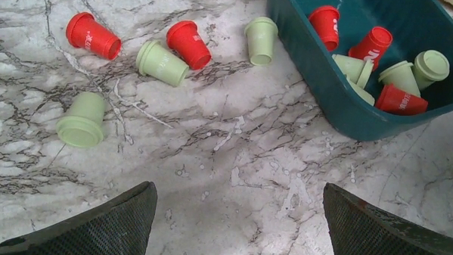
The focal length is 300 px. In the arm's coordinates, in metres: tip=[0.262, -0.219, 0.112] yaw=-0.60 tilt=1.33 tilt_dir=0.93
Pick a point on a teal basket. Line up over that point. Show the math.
Teal basket: at (390, 0)
Where the gripper would land: (213, 231)
Gap right in the picture ≈ 0.201 m
Gap up in the picture ≈ 0.273 m
Picture right, in the arm's axes = (cos(yaw), sin(yaw)) = (cos(-0.60), sin(-0.60)) = (0.825, -0.565)
Picture up, in the arm's axes = (-sin(yaw), cos(yaw)) = (0.565, 0.825)
Move = gap right × picture right + gap up × picture up = 0.201 × (0.825, -0.565) + 0.273 × (0.565, 0.825) = (0.320, 0.112) m
New position = tip + move = (0.262, -0.219) + (0.320, 0.112) = (0.582, -0.107) m
Distance to move = √(0.320² + 0.112²) = 0.339 m
Lined up already (within 0.02 m)? 0.339 ≥ 0.02, so no
